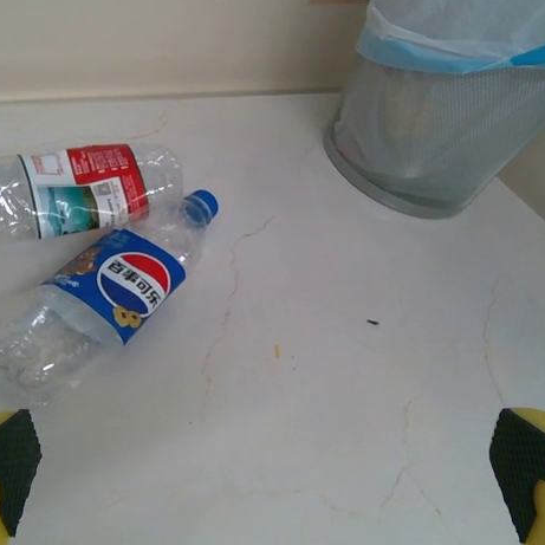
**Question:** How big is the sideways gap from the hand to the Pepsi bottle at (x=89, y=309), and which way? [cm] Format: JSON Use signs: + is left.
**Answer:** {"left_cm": 11.0}

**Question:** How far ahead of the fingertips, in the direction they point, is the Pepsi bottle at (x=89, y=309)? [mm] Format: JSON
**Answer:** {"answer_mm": 188}

